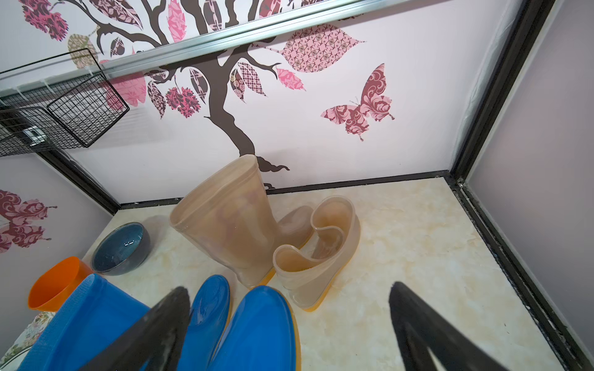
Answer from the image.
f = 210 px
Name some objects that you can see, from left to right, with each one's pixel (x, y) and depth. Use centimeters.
1. orange bowl: [52, 289], 55.8 cm
2. dark blue bowl: [124, 249], 62.1 cm
3. blue rubber boot: [211, 308], 43.0 cm
4. beige rubber boot: [229, 217], 35.8 cm
5. beige rubber boot: [343, 223], 26.4 cm

